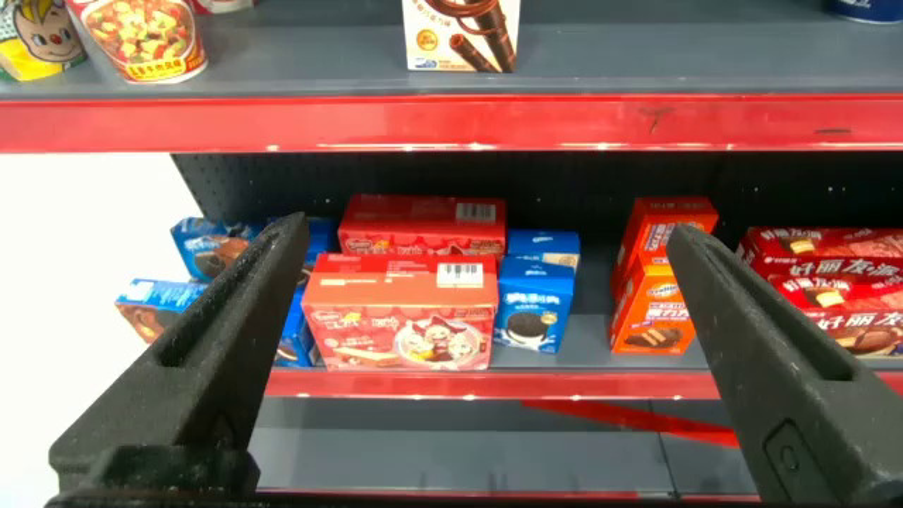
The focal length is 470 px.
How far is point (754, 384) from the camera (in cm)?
9.1
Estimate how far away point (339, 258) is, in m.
0.583
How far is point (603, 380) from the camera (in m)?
0.641
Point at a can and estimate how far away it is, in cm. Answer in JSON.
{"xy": [143, 30], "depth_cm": 33.9}
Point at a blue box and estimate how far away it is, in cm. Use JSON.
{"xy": [534, 282], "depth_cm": 57.7}
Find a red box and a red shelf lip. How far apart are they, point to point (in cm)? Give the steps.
Red box: pixel (400, 309), depth ≈ 53.8 cm
Red shelf lip: pixel (500, 120), depth ≈ 34.4 cm
Offset in the image plane ≈ 18.5 cm
Depth offset = 53.8 - 34.4 = 19.4 cm
Straight-line distance = √(offset in the image plane² + depth offset²) = √(18.5² + 19.4²) = 26.8 cm
